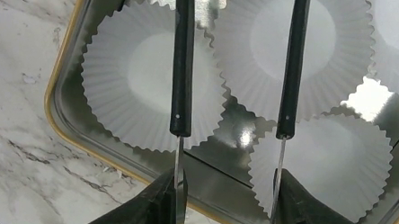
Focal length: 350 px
> Is the gold-rimmed tin at pixel (73, 60) right of the gripper or left of it?
A: right
B: left
B
> In this image, is the white paper cup at pixel (267, 38) less than 6 cm from the tips of the fingers?
A: No
B: Yes
A
> Forward distance along the tool axis, fingertips to the gold-rimmed tin at pixel (73, 60)?
A: 5.7 cm
B: 10.4 cm
C: 3.2 cm
A
